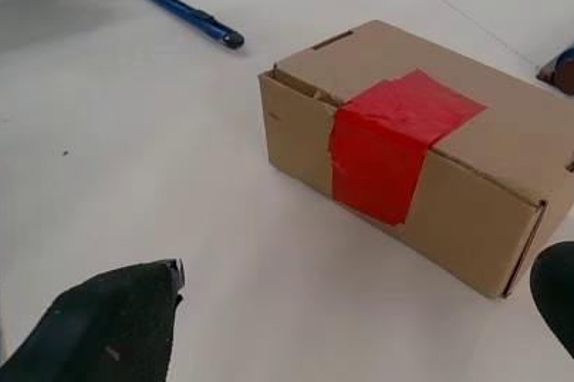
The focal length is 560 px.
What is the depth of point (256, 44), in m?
0.403
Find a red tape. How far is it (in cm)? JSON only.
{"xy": [382, 134], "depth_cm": 23.8}
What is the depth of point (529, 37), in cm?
47.5
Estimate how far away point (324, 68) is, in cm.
26.9
